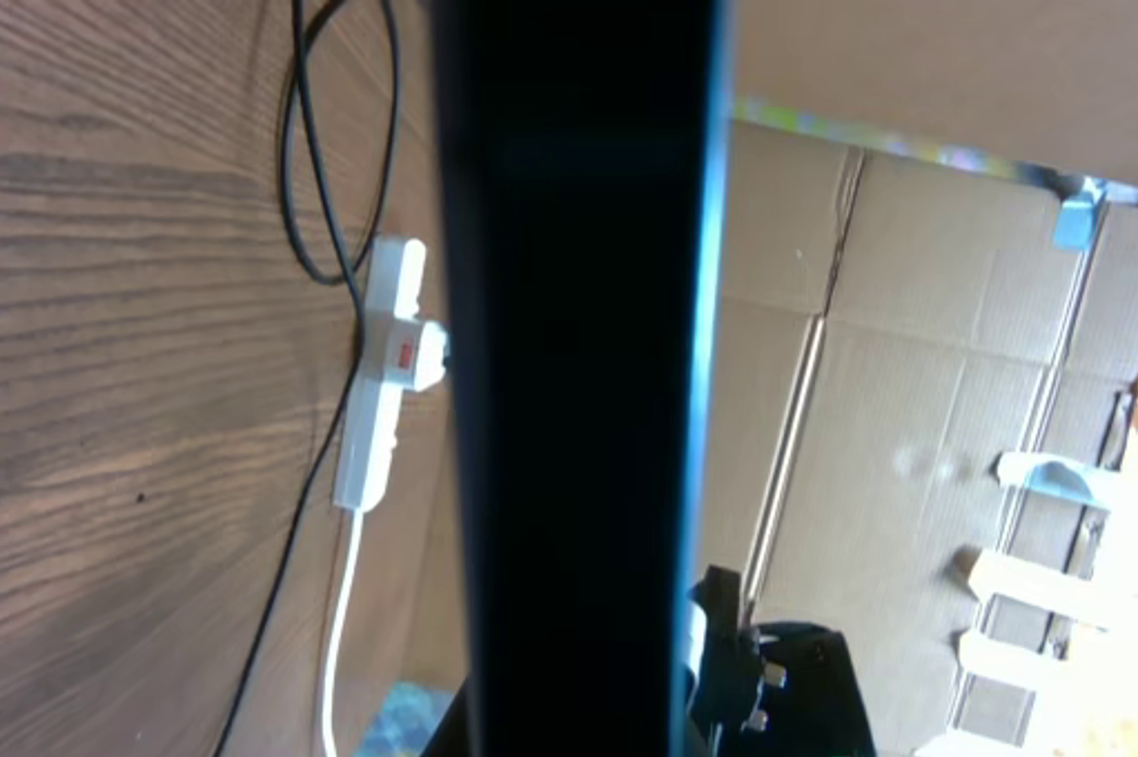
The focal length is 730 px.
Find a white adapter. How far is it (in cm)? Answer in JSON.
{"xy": [404, 357], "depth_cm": 50.6}
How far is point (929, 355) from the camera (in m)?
0.914
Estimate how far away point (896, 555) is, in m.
0.953
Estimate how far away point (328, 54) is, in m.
0.382
